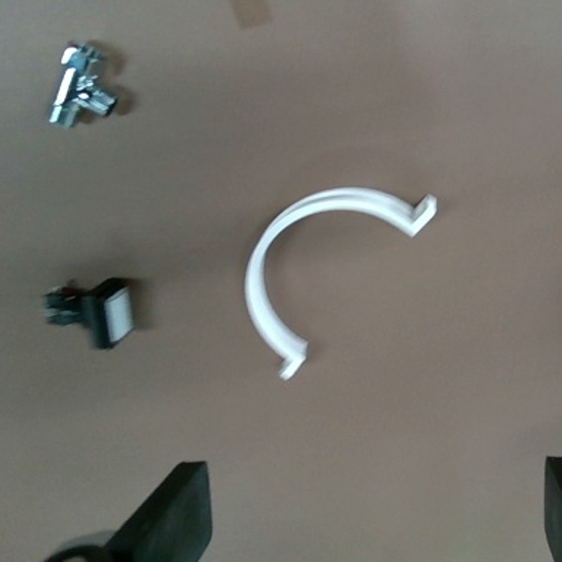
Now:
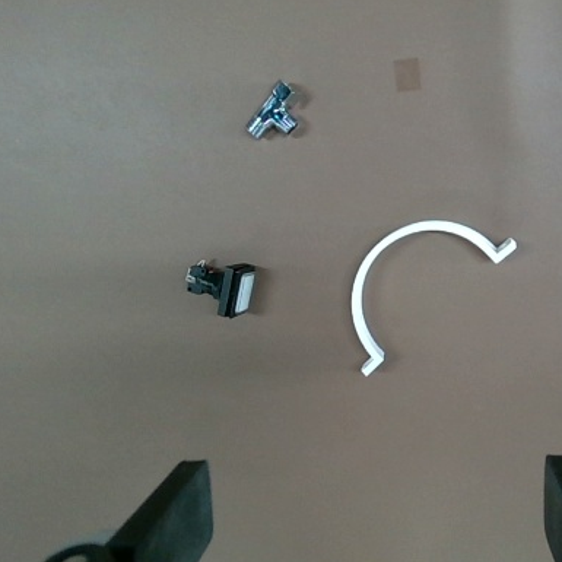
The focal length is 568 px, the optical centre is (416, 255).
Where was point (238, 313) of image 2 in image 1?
[117, 340]
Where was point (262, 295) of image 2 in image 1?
[141, 309]
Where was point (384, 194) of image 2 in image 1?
[259, 168]
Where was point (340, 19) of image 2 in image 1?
out of view
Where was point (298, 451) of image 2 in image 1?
[235, 455]
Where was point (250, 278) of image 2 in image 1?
[120, 297]
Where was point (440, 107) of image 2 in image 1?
[304, 41]
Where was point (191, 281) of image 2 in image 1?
[50, 314]
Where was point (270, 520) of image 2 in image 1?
[226, 518]
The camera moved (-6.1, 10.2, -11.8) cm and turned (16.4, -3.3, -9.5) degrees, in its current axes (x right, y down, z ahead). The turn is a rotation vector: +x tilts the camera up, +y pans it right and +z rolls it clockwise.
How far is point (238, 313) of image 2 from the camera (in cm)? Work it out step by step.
Same point in image 1: (117, 340)
Lens distortion: small
With the camera's turn undone = (117, 340) rotated by (-16.4, 3.3, 9.5) degrees = (113, 460)
Parallax in y = 460 - 313 = 147 px
Pixels from centre = 460 - 255 = 205 px
Depth = (focal length * move down - pixels from centre * move ahead) / parallax = (568 * 10.2 - 205 * (-11.8)) / 147 = (5793.6 - (-2419)) / 147 = 8212.6 / 147 = 55.9 cm
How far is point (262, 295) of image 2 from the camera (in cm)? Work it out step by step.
Same point in image 1: (141, 309)
Lens distortion: small
With the camera's turn undone = (141, 309) rotated by (-16.4, 3.3, 9.5) degrees = (147, 431)
Parallax in y = 431 - 295 = 136 px
Pixels from centre = 431 - 255 = 176 px
Depth = (focal length * move down - pixels from centre * move ahead) / parallax = (568 * 10.2 - 176 * (-11.8)) / 136 = (5793.6 - (-2076.8)) / 136 = 7870.4 / 136 = 57.9 cm
